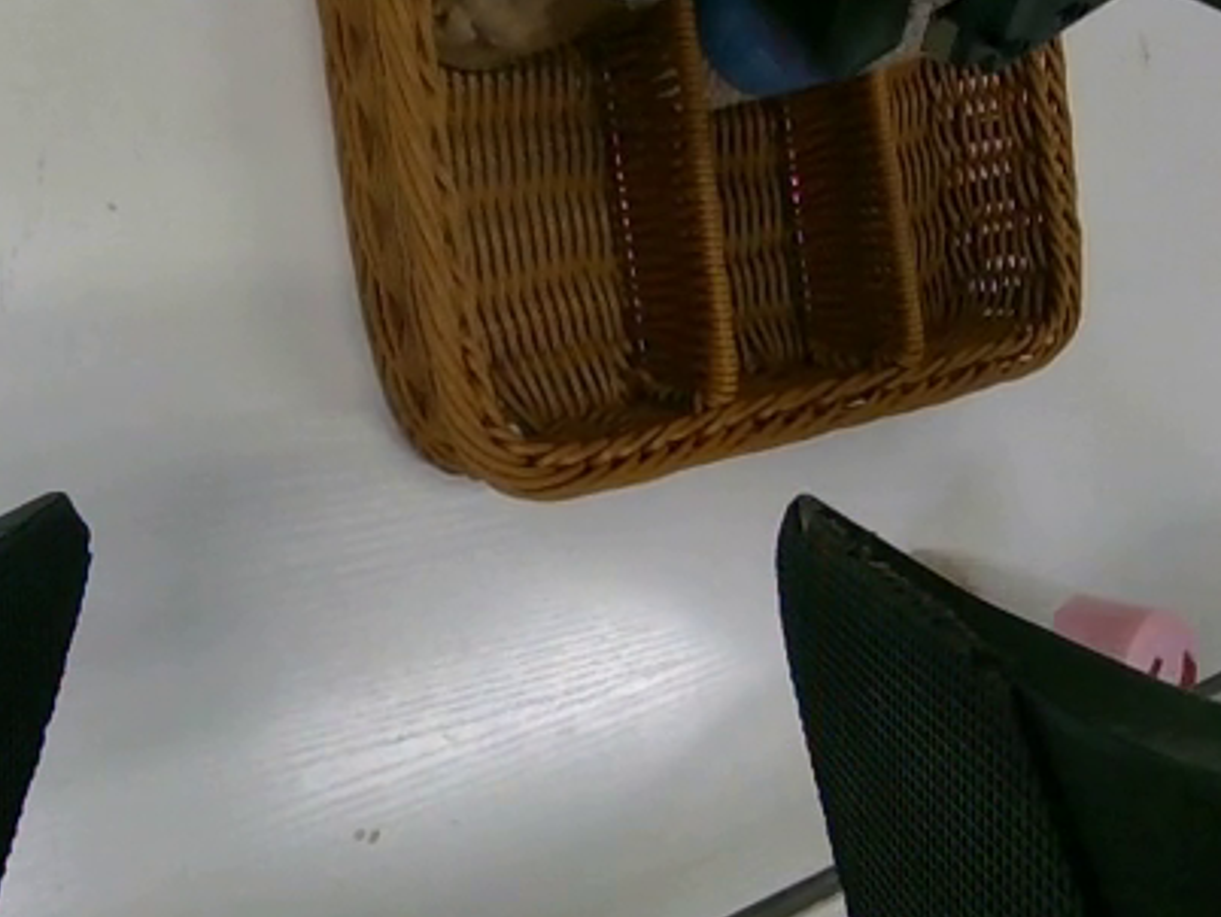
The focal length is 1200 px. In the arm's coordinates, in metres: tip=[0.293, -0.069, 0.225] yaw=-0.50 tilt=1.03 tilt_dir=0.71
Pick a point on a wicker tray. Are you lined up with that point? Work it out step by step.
Wicker tray: at (630, 283)
Going straight down, the gripper lands at: (64, 464)
Gap right in the picture ≈ 0.187 m
Gap up in the picture ≈ 0.063 m
Picture right, in the arm's axes = (cos(yaw), sin(yaw)) = (cos(-0.50), sin(-0.50)) = (0.878, -0.479)
Picture up, in the arm's axes = (-sin(yaw), cos(yaw)) = (0.479, 0.878)
Move = gap right · picture right + gap up · picture up = 0.187 · (0.878, -0.479) + 0.063 · (0.479, 0.878) = (0.194, -0.034) m
New position = tip + move = (0.293, -0.069) + (0.194, -0.034) = (0.487, -0.103) m
Length of the move = √(0.194² + (-0.034)²) = 0.197 m
Lined up (within 0.02 m)? 0.197 ≥ 0.02, so no
